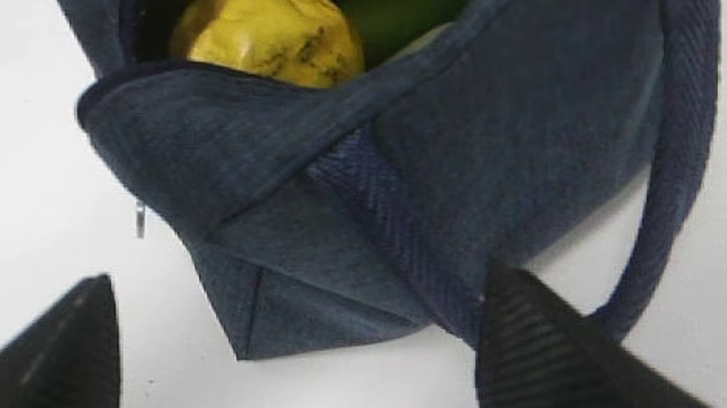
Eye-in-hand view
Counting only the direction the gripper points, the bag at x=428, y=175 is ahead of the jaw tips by 7.3 cm.
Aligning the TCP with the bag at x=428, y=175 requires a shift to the right.
